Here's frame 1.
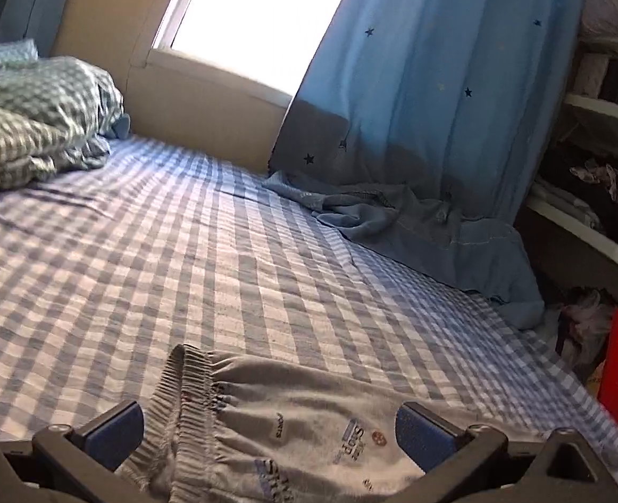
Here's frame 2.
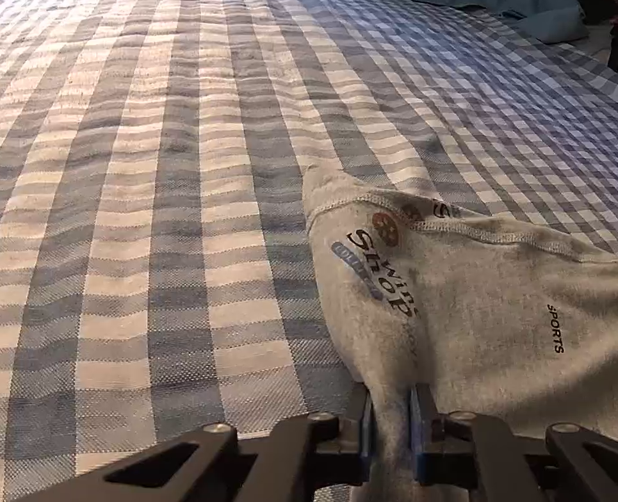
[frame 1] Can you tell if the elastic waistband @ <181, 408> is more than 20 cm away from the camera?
Yes
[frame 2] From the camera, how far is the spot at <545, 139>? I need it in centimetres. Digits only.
42.9
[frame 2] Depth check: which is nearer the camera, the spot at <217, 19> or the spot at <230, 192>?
spot at <230, 192>
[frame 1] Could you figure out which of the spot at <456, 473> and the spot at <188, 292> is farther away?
spot at <188, 292>
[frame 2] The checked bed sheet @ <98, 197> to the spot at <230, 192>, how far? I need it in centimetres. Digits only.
7.9
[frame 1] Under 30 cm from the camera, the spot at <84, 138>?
No
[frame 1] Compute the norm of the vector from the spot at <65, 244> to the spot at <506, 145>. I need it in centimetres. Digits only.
145.5
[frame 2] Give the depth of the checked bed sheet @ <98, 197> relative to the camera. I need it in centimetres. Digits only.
25.9
